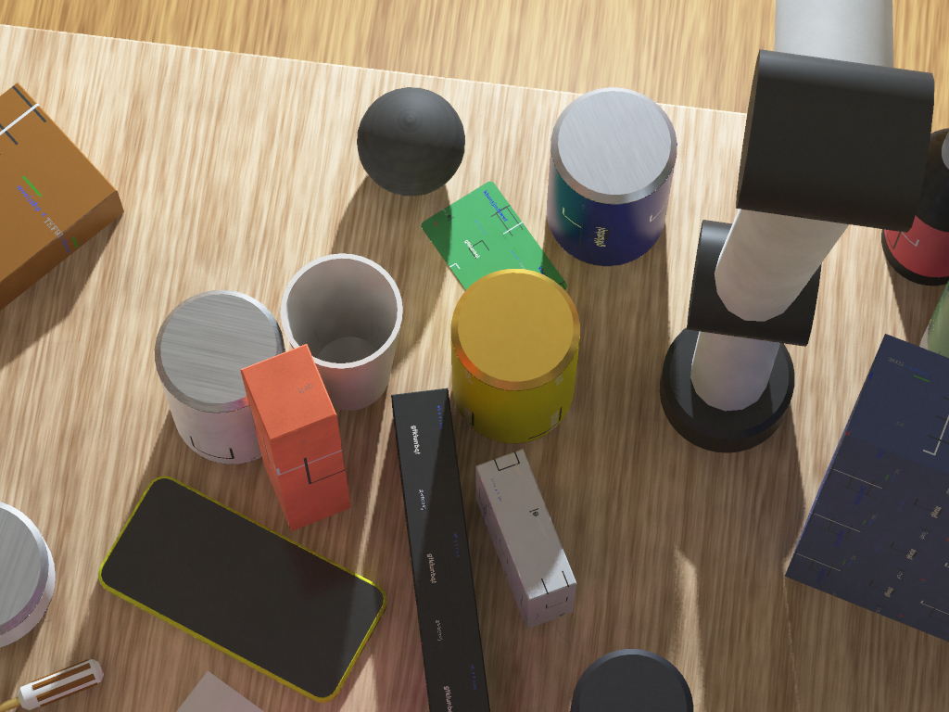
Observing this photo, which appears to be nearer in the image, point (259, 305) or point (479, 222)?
point (259, 305)

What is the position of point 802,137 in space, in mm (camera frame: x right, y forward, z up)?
(120, 1002, 80)

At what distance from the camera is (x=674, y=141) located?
5.240 ft

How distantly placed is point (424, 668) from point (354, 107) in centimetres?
37.3

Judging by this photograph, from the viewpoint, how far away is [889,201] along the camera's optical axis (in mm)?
1008

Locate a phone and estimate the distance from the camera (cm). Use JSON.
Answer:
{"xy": [243, 589], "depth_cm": 161.2}

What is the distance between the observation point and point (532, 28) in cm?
252.3

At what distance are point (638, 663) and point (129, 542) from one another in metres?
0.330

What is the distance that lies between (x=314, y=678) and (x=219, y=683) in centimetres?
5.6

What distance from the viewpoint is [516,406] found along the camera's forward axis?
1577mm

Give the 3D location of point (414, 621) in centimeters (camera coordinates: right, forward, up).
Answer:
(-3.5, 161.4, -15.7)

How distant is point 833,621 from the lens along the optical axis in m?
1.614

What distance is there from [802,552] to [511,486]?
171mm

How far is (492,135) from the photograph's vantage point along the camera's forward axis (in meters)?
1.716

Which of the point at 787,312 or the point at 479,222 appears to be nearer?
the point at 787,312

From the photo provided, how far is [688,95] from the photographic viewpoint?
2501mm

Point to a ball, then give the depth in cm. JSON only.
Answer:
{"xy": [411, 141], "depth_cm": 164.5}

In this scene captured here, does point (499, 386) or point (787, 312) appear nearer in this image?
point (787, 312)

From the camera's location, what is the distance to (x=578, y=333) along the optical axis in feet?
5.117
